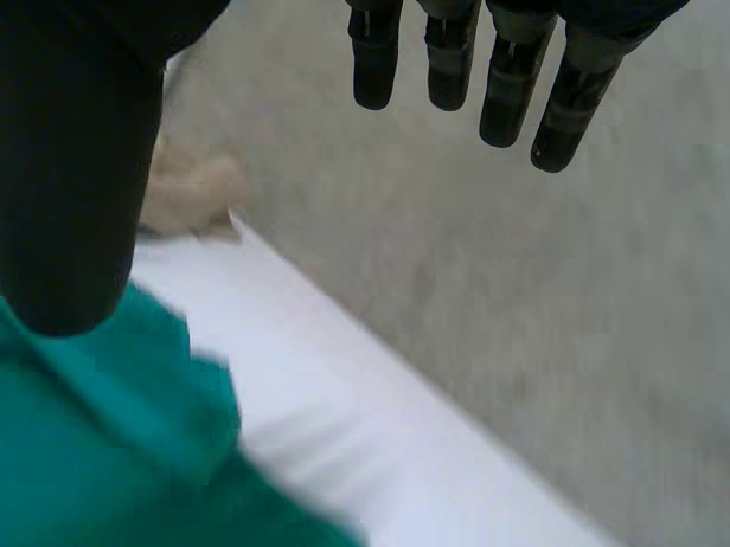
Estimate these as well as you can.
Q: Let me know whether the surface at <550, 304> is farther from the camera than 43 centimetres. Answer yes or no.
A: yes
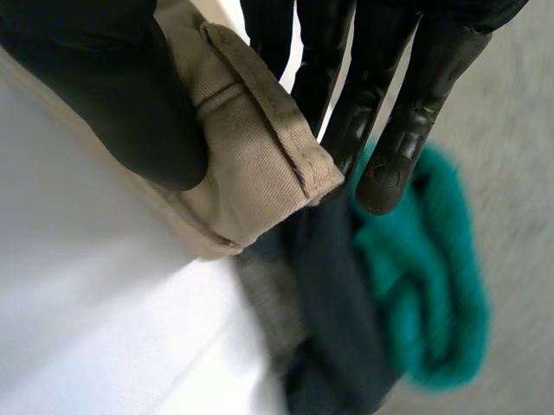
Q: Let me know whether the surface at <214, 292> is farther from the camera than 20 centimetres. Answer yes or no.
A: yes
